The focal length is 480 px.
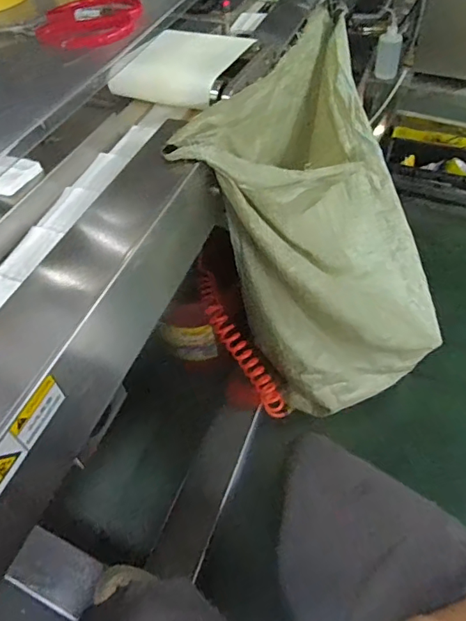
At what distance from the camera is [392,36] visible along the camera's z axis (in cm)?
141.3

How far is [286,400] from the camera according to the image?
1347mm

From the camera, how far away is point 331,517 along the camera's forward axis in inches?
28.02

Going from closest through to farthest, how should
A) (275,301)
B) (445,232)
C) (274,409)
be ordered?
(275,301) → (274,409) → (445,232)

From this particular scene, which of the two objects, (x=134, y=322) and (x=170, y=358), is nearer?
(x=134, y=322)

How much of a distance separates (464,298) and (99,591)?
1377 mm

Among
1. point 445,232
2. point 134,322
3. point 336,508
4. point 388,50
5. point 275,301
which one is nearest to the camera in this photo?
point 336,508

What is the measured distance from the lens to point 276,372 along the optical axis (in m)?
1.233

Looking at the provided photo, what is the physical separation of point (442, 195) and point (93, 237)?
4.386ft

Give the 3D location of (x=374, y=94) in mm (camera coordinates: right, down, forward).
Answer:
(489, -749, 1572)

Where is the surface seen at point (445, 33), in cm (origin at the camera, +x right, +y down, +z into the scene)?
(67.5, -88.3, 142.7)

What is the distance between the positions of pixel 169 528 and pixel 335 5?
122.8 centimetres

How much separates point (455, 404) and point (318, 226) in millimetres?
613

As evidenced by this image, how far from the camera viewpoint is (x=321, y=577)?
664 millimetres

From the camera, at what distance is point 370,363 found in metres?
1.187

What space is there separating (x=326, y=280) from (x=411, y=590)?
530 millimetres

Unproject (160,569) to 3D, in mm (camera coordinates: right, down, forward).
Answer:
(-152, 518, 1091)

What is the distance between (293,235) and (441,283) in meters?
0.829

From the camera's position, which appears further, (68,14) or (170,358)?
(170,358)

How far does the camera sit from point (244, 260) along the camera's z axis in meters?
0.873

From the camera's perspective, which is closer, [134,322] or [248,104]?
[248,104]

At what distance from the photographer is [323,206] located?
120.4 cm

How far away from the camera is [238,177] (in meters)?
0.693
